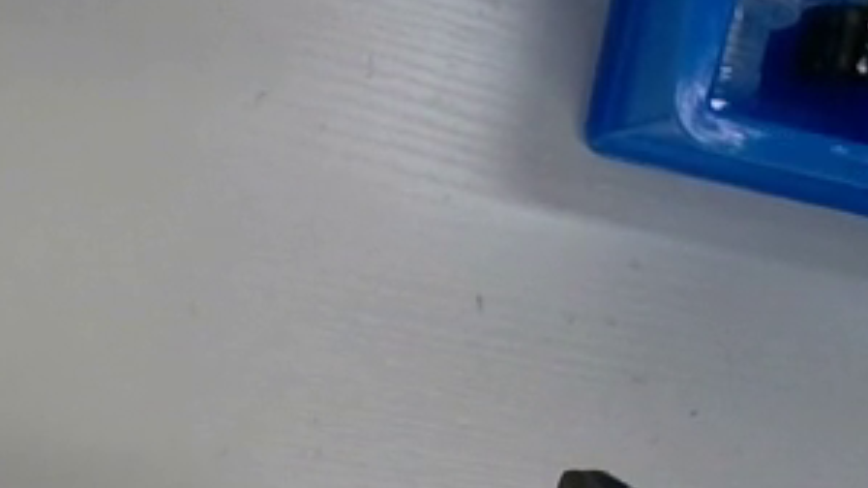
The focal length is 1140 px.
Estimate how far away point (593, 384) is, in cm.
36.3
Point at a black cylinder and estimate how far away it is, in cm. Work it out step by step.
Position in the image: (843, 42)
Endpoints: (853, 4), (853, 82)
Size in the image = 82 - 4 = 78 px
Physical size ≈ 2.2 cm
Distance = focal length * physical size / size in the image = 1140 * 2.2 / 78 = 32.2 cm
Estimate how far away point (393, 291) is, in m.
0.355
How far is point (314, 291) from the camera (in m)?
0.354
